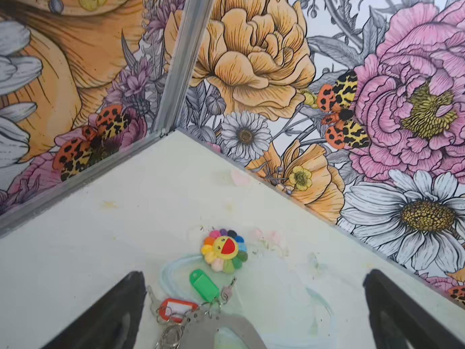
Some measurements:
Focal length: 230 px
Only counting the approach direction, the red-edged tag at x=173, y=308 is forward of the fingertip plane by 4.2 inches.
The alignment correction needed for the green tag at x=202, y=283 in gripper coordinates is 2.8 inches to the left and 7.8 inches down.
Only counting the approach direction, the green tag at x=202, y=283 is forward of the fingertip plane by 5.7 inches.
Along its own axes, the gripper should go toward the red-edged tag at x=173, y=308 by 3.8 inches to the left and 7.5 inches down.
